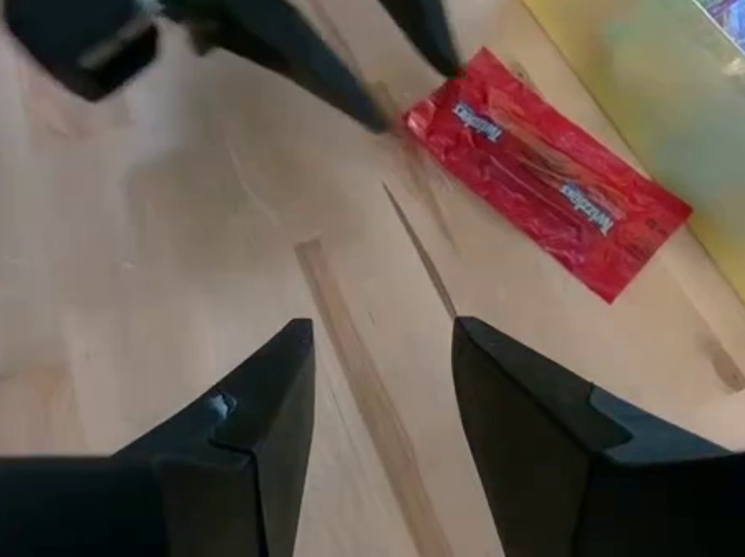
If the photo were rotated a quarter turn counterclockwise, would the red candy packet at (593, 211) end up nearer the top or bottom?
top

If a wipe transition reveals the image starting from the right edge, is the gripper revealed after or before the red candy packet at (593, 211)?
after

